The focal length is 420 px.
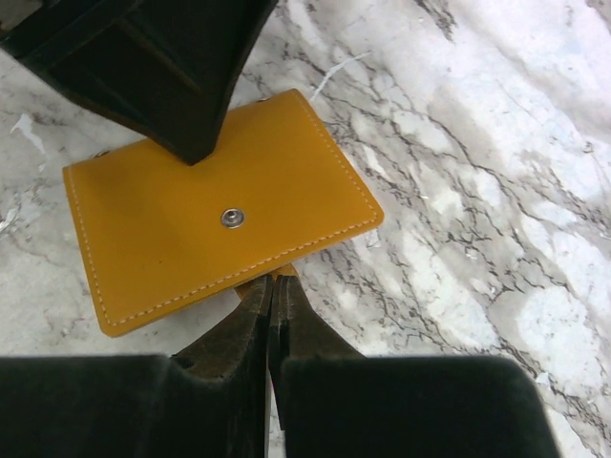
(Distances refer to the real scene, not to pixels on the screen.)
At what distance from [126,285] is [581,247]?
9.32 inches

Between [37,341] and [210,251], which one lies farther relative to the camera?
[37,341]

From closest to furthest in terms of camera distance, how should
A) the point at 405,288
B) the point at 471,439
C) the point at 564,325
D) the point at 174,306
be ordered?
the point at 471,439, the point at 174,306, the point at 405,288, the point at 564,325

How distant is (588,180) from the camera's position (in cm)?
23.9

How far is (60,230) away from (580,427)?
279 millimetres

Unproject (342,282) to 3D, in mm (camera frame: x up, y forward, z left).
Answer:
(-26, 197, -17)

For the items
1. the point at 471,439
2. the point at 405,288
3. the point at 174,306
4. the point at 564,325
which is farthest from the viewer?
the point at 564,325

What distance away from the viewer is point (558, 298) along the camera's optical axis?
0.23 metres

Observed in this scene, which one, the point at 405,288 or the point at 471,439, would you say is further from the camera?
the point at 405,288

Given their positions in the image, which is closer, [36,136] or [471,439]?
[471,439]

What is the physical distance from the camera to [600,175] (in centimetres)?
24.2

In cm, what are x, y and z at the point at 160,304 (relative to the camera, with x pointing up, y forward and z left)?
(-2.5, 13.4, 4.7)

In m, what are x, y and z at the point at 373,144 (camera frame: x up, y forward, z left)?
(0.042, 0.207, -0.034)

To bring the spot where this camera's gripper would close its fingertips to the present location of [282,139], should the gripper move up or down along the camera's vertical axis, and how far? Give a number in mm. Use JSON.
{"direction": "up", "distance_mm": 55}

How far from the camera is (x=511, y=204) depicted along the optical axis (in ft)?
0.74

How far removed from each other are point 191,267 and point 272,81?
103 mm

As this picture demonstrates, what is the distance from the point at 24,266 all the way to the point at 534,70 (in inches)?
10.82

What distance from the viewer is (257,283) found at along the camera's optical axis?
13.1cm

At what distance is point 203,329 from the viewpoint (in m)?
0.18

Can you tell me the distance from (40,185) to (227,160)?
80 mm

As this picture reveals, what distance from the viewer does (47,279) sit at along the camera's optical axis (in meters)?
0.17

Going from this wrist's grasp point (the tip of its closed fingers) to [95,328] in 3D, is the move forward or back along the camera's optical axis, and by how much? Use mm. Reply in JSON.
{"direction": "forward", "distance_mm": 20}

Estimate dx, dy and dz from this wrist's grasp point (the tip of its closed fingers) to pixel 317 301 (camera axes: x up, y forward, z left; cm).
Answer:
(-1.4, 4.4, -1.6)

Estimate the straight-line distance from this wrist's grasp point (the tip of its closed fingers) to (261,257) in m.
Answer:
0.01

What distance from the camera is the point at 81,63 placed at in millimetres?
101

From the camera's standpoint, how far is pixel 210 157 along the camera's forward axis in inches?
6.37
